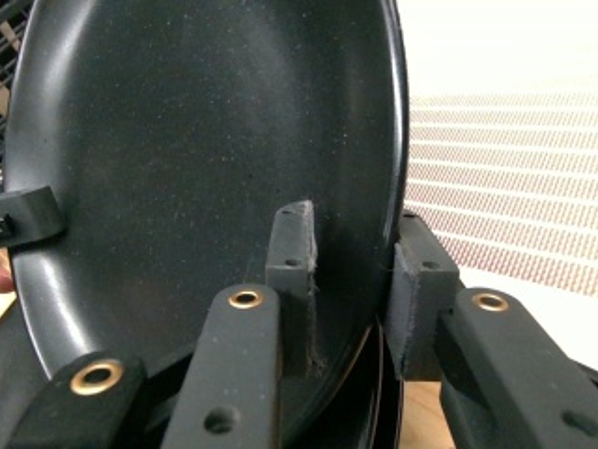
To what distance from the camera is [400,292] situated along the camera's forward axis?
0.08 m

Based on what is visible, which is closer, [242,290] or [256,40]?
[242,290]

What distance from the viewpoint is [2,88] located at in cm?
34.5

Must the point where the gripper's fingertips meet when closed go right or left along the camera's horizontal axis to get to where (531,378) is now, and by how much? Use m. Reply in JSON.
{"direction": "right", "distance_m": 0.018}

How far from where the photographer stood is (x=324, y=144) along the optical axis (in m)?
0.10

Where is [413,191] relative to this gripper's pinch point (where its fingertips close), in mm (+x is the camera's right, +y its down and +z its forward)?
(41, -22, 74)

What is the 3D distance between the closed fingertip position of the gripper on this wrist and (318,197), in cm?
1.7

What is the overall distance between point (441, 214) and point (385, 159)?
0.10m

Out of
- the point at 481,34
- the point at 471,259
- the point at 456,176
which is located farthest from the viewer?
the point at 481,34

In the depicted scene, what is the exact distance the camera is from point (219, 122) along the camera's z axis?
0.15 meters

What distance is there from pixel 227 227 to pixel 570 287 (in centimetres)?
11.8

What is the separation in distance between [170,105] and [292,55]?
77 mm

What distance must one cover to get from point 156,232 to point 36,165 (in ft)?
0.28

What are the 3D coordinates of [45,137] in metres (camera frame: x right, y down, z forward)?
(-0.127, -0.044, 0.207)

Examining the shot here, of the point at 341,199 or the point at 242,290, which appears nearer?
the point at 242,290

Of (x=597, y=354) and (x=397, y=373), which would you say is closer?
(x=397, y=373)

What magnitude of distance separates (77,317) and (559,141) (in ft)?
0.73

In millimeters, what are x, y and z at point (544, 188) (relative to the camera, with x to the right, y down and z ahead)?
(97, -14, 156)

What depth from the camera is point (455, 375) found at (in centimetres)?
6.7

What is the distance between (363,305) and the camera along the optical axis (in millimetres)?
85

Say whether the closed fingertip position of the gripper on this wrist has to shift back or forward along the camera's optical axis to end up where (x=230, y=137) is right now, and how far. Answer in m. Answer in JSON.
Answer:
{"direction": "forward", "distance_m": 0.036}

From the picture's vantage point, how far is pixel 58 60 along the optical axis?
0.20 metres

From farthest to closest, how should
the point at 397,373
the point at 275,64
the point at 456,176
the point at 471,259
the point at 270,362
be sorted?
the point at 456,176
the point at 471,259
the point at 275,64
the point at 397,373
the point at 270,362

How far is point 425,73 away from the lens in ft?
0.79

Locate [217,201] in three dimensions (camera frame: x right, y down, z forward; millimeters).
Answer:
(-30, -9, 152)

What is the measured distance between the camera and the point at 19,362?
196 mm

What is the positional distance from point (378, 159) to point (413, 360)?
41mm
